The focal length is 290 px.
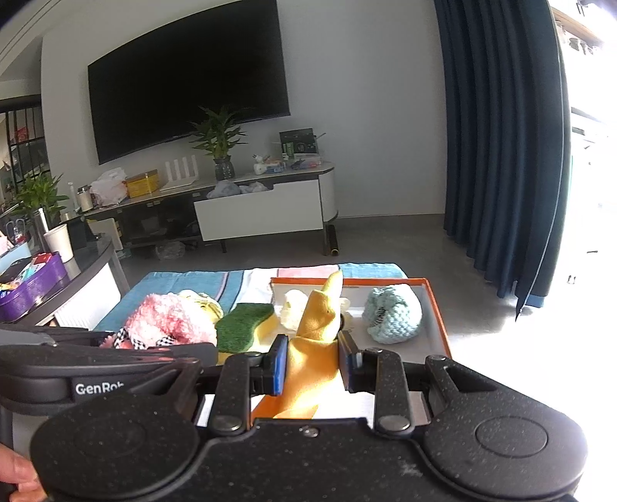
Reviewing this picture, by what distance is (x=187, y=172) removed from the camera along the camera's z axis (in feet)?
5.11

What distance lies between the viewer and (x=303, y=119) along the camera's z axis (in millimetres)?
1435

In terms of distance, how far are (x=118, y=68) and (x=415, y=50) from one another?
5.998ft

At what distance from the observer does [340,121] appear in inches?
56.45

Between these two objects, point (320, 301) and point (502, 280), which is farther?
point (502, 280)

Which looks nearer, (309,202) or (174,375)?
(174,375)

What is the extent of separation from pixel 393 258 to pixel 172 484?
1401 millimetres

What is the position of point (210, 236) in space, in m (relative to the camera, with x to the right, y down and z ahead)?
(-0.484, -0.173, 1.336)

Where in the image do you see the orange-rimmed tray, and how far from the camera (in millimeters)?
(434, 311), 323 millimeters

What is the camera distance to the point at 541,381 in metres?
0.62

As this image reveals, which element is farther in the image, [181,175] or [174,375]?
[181,175]

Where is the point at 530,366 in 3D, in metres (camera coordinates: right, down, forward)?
(0.692, 0.298, 0.675)

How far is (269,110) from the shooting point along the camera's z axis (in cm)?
137.1

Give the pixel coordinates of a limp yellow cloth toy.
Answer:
(314, 340)

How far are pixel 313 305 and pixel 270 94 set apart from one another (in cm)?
154.3

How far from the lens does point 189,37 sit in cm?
113.3

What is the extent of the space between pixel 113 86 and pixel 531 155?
2247 millimetres

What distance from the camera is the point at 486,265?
108.3cm

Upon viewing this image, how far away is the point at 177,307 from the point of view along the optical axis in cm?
16.5
